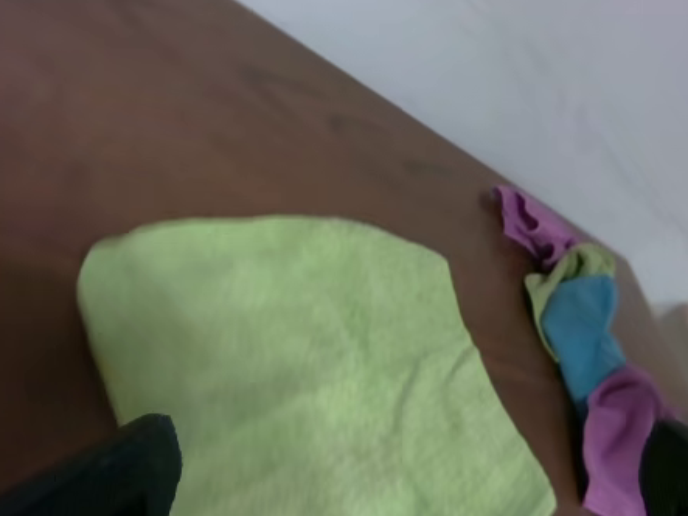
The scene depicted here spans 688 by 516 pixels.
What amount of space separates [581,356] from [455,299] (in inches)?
7.13

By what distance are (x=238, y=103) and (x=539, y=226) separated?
42.1cm

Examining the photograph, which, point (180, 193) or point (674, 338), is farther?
point (674, 338)

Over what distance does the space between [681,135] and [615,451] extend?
55.2 cm

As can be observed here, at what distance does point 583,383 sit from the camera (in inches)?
20.73

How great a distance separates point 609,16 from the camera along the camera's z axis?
579 millimetres

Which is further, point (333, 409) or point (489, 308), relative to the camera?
point (489, 308)

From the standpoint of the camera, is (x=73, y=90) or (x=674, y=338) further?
(x=674, y=338)

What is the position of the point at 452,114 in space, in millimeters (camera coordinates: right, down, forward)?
(147, -193, 668)

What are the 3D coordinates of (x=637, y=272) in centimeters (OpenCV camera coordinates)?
(67.1, 3.3, 107.7)

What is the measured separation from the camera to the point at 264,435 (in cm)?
28.9

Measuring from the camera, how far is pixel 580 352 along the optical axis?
53.5 centimetres

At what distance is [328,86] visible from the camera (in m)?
0.541

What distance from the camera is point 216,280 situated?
322mm

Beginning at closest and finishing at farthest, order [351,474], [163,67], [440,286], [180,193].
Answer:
[351,474], [180,193], [163,67], [440,286]

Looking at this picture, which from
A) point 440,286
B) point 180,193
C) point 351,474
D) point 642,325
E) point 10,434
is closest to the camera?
point 10,434

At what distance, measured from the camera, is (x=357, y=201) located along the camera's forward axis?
1.539 feet

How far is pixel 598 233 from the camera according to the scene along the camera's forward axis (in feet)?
3.073

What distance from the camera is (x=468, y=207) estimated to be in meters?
0.623

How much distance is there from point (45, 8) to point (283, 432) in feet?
1.011

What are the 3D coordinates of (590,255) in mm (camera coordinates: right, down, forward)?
(323, -3, 625)

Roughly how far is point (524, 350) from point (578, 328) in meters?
0.072

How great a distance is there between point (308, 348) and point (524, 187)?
58.8 cm
